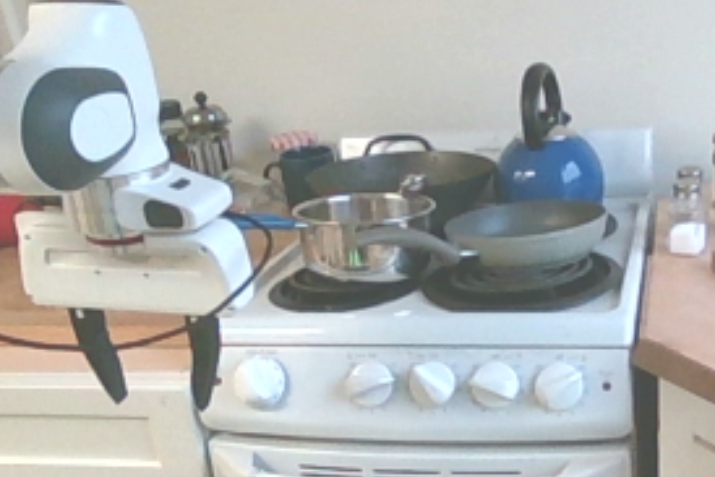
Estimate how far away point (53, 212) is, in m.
0.858
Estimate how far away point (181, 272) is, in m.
0.832
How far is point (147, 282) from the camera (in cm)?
84.5
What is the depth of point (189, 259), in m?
0.828
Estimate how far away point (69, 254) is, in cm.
85.7
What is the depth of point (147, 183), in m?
0.806
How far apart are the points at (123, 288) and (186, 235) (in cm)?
9.2
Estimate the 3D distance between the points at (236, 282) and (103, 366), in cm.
17.0
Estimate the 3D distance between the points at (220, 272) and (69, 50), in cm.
19.9
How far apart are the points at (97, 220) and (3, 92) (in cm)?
14.3
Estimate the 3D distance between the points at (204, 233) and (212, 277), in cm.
3.7
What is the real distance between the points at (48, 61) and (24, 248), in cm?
21.9
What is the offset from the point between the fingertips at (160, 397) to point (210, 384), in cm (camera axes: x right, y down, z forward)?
4.9, -1.3, -1.7
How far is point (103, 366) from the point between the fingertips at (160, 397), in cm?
5.6
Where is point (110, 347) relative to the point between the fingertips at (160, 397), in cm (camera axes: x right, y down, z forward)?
-4.0, -4.5, -1.1
